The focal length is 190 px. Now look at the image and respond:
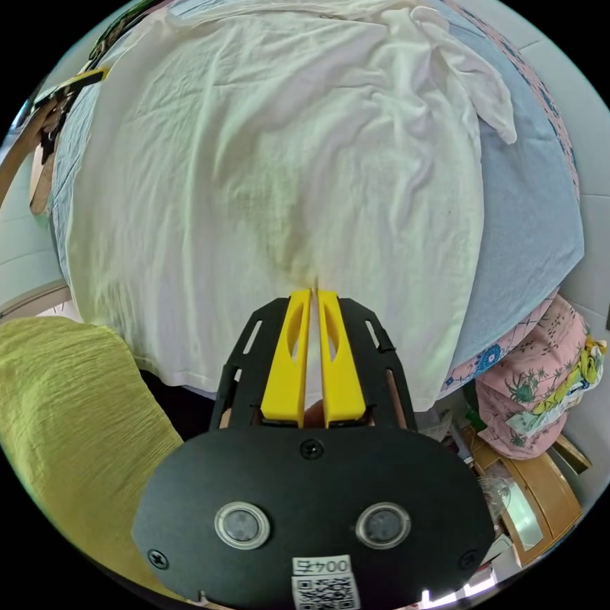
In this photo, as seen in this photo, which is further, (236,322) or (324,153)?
(236,322)

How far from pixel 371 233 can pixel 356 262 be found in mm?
33

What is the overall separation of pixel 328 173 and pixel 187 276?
0.183 m

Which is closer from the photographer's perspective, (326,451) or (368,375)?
(326,451)

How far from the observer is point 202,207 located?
172mm

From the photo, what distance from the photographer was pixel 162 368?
0.772ft

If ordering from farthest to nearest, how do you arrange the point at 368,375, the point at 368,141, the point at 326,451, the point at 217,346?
the point at 217,346 → the point at 368,141 → the point at 368,375 → the point at 326,451

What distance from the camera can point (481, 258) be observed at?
18.1 centimetres

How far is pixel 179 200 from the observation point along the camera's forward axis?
0.170 metres

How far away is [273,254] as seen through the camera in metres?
0.186

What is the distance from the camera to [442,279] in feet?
0.609

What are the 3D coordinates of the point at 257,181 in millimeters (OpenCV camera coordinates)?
(-47, -118, 164)

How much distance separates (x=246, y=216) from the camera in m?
0.175

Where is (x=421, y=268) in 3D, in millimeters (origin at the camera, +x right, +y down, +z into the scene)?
(124, -39, 183)

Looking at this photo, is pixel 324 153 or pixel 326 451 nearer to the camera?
pixel 326 451

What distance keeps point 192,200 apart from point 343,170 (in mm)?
158

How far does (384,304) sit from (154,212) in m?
0.285

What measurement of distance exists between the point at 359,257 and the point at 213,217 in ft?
0.502

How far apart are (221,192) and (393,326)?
232mm

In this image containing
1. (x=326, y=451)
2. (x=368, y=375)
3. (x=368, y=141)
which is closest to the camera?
(x=326, y=451)

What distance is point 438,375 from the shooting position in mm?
221

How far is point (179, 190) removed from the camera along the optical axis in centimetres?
16.7

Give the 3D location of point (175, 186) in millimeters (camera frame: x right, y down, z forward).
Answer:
(-146, -131, 166)
